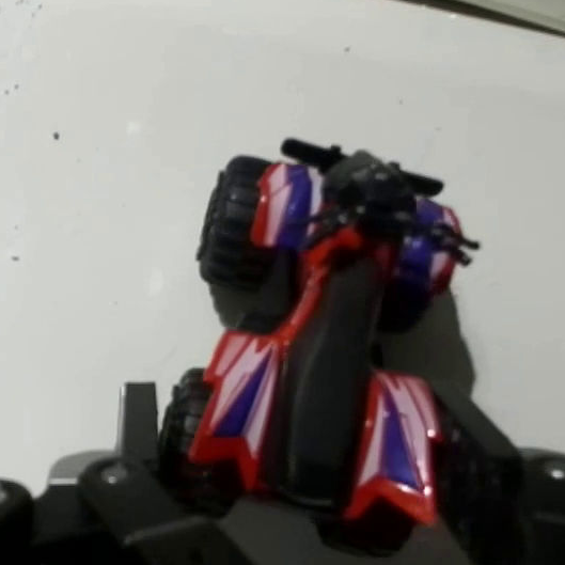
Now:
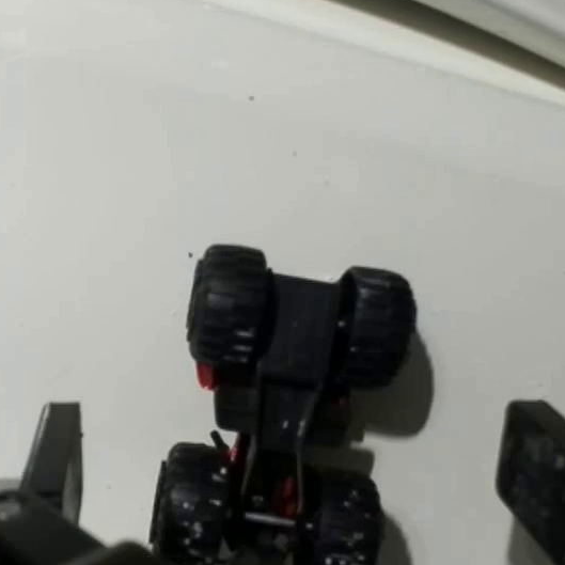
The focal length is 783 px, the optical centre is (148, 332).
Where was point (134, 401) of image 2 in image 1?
hidden
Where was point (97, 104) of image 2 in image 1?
[186, 62]
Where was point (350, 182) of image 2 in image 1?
[461, 128]
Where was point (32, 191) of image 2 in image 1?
[121, 153]
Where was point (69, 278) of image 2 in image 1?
[169, 245]
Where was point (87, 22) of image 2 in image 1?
out of view
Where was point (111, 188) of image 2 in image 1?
[208, 146]
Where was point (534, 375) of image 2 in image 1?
out of view
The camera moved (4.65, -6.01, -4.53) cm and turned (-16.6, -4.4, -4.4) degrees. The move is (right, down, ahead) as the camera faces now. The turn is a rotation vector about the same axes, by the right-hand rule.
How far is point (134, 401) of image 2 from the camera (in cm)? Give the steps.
In image 1: hidden, so can't triangulate
Estimated depth ~ 23.1 cm
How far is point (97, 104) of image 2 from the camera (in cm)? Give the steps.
In image 1: (186, 62)
Lens distortion: small
Without the rotation = (186, 62) rotated by (16.6, 4.4, 4.4) degrees = (292, -226)
Parallax in y = -226 - 104 = -330 px
Pixels from centre = -226 - 332 = -558 px
Depth = (focal length * move down - pixels from centre * move ahead) / parallax = (783 * (-6.01) - (-558) * (-4.53)) / (-330) = (-4705.83 - 2527.74) / (-330) = -7233.57 / (-330) = 21.9 cm
